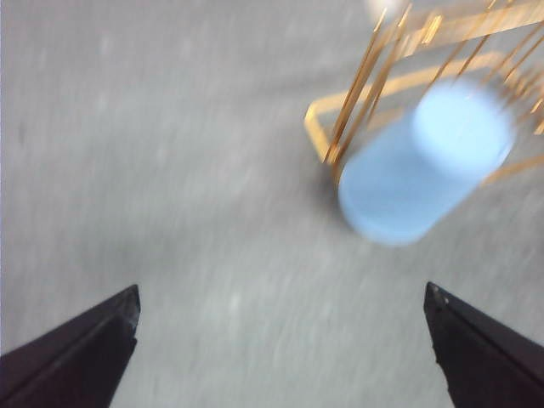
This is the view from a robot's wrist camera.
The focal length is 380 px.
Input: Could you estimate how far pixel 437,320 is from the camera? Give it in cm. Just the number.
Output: 9.9
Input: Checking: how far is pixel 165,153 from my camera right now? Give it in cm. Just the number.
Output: 36.7
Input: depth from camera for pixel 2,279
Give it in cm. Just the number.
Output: 31.9
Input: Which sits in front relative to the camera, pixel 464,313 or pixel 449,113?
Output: pixel 464,313
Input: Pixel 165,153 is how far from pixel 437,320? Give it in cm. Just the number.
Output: 31.6
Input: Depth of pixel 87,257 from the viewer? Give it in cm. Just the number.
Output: 33.0
